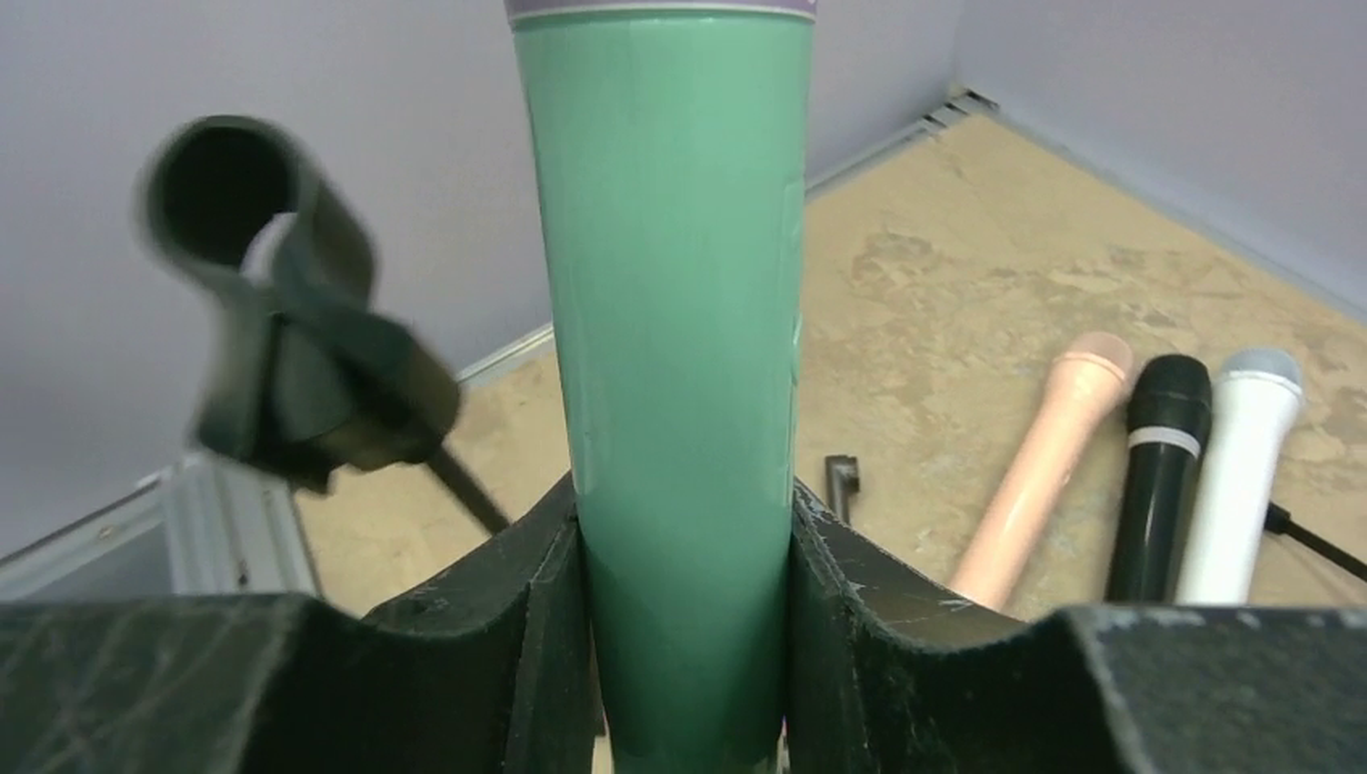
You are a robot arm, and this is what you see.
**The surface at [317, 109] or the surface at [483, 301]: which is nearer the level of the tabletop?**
the surface at [483, 301]

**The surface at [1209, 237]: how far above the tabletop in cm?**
0.0cm

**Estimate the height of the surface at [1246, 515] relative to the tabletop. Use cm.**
3.4cm

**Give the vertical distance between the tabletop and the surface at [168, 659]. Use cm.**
39.7cm

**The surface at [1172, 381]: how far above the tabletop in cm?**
4.0cm

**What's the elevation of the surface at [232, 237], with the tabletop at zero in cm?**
31.5cm

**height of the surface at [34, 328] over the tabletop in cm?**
15.8cm

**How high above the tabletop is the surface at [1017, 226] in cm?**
0.0cm

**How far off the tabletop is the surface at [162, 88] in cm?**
25.4cm

